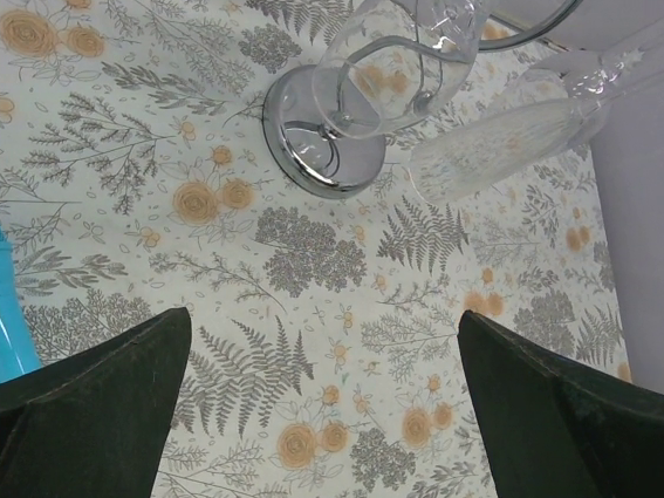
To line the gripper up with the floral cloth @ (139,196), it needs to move 0.16 m left.
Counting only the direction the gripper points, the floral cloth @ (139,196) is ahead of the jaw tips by 0.21 m.
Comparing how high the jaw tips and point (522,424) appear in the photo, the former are higher.
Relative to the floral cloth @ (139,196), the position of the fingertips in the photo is lower.
